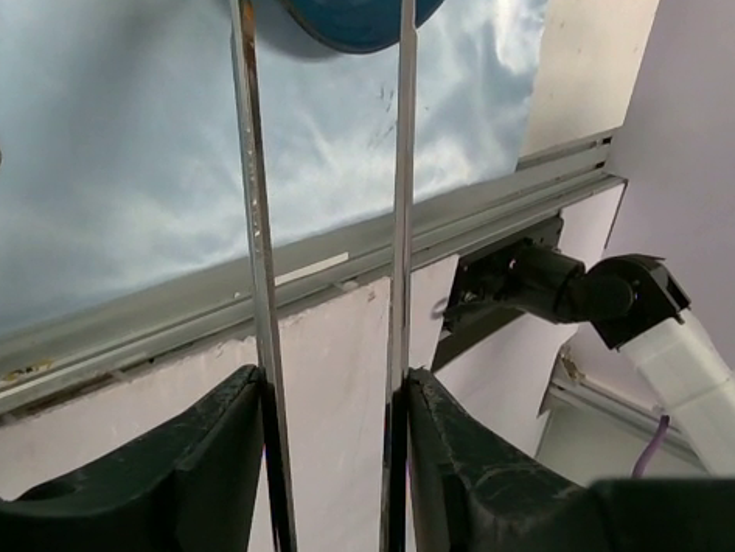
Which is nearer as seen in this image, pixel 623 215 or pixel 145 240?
pixel 145 240

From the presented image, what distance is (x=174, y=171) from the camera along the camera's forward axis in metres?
0.261

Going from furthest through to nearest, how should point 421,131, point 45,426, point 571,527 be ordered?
point 421,131 → point 45,426 → point 571,527

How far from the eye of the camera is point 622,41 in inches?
24.34

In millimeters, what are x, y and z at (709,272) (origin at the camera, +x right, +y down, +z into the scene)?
(421, -3, 754)

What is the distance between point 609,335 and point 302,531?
0.301 meters

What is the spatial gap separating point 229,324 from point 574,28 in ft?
1.288

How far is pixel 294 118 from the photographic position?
0.307m

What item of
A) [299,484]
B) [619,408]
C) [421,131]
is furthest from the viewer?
[619,408]

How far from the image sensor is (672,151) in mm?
741

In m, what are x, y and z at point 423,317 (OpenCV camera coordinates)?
(0.045, 0.034, 0.495)

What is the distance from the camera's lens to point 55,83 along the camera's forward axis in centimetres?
21.3

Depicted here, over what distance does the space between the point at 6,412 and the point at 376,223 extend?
0.769 feet

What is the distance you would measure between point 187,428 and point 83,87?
0.169 meters

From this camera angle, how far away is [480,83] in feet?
1.389

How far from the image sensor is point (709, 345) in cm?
48.9

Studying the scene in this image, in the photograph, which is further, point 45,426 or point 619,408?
point 619,408

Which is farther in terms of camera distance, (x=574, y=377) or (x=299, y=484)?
(x=574, y=377)

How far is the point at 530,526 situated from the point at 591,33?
589 millimetres

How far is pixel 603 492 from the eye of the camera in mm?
35

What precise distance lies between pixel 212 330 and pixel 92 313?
0.073 m

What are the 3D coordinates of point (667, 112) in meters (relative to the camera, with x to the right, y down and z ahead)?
(0.353, -0.191, 0.731)

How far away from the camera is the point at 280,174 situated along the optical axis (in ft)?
1.015
